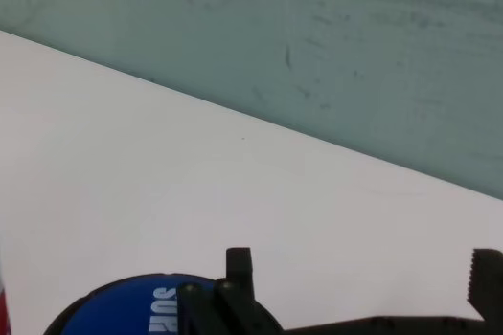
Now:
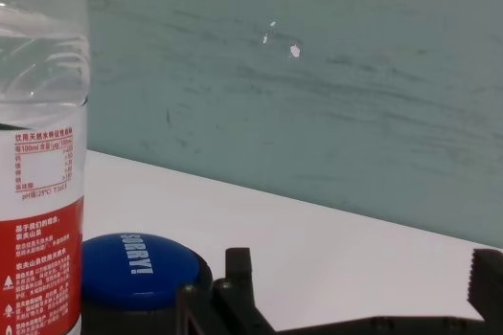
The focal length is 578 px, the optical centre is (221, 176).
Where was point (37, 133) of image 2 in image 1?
out of view
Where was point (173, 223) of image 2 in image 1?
[274, 223]
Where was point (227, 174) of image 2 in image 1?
[365, 142]
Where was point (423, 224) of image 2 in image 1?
out of view
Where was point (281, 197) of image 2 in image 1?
[443, 183]
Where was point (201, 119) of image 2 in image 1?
[334, 62]
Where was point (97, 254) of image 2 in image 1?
[105, 329]
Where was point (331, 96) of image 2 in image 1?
out of view
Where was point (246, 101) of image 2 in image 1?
[403, 39]
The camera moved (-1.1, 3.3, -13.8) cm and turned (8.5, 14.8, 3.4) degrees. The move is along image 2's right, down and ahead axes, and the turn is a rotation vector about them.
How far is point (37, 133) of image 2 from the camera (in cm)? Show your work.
Match in image 1: out of view, so can't triangulate
Estimated depth: about 18.4 cm
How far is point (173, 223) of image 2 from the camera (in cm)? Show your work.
Match in image 1: (274, 223)
Lens distortion: small
Without the rotation = (274, 223) rotated by (-8.5, -14.8, -3.4) degrees = (128, 313)
Parallax in y = 313 - 223 = 90 px
Pixels from centre = 313 - 176 = 137 px
Depth = (focal length * move down - pixels from centre * move ahead) / parallax = (578 * 3.3 - 137 * (-13.8)) / 90 = (1907.4 - (-1890.6)) / 90 = 3798 / 90 = 42.2 cm
